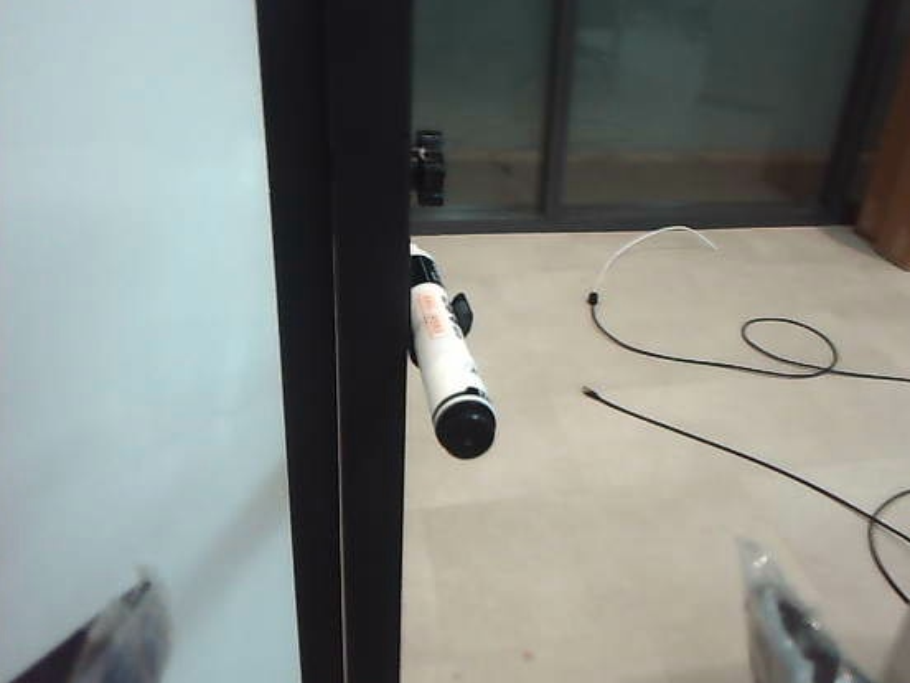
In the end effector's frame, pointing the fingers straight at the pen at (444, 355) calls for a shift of 0.015 m to the left and 0.039 m down.
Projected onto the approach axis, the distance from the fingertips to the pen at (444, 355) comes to 0.104 m.
